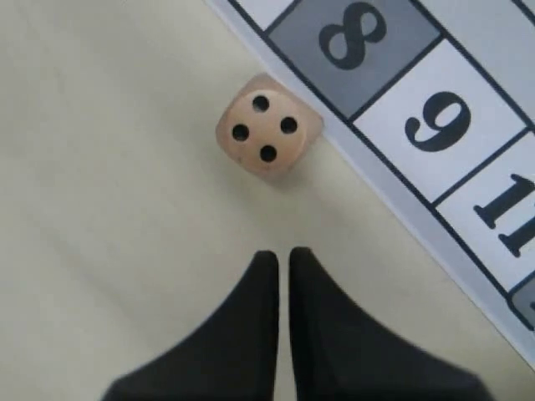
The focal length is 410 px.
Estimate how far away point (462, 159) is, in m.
0.159
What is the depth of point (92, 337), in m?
0.188
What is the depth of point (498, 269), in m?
0.165
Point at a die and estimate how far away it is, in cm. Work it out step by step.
Location: (269, 134)
Edge pixels: (231, 102), (302, 157)
Apparent size = sqrt((302 - 231)^2 + (157 - 102)^2) = 90 px
Physical size ≈ 3.0 cm
Depth = focal length * physical size / apparent size = 410 * 3.0 / 90 = 13.7 cm
